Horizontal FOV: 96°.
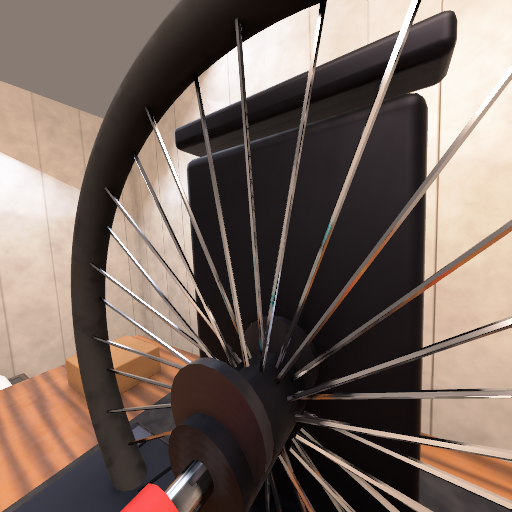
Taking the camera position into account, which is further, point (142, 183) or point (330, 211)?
point (142, 183)

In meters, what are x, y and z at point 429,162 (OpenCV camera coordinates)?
(0.826, -0.445, 1.090)

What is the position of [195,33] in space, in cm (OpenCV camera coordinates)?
(-6.3, -23.3, 24.0)

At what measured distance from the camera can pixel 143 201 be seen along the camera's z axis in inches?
91.96

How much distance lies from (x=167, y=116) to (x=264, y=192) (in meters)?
2.188

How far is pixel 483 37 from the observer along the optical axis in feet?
3.131

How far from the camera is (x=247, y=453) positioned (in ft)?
0.590

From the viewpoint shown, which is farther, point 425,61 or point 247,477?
point 425,61

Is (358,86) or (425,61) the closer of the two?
(425,61)

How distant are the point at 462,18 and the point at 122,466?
191.6 centimetres

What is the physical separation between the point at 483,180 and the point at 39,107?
2.897 metres

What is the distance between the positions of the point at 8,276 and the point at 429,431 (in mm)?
2831

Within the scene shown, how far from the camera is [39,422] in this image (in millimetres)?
657

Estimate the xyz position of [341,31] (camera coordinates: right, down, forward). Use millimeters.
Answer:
(460, -1207, 1230)

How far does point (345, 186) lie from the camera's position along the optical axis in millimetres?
193

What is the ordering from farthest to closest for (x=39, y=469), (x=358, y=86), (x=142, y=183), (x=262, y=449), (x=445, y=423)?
1. (x=142, y=183)
2. (x=445, y=423)
3. (x=39, y=469)
4. (x=358, y=86)
5. (x=262, y=449)

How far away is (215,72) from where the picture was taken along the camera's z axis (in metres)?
1.697

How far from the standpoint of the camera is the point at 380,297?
0.262m

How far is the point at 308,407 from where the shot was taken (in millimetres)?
326

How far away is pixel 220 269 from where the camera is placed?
0.389 meters

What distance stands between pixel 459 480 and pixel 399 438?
4.8 centimetres

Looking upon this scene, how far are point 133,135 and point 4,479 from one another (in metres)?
0.780

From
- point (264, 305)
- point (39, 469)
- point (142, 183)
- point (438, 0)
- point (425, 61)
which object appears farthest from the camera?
point (142, 183)
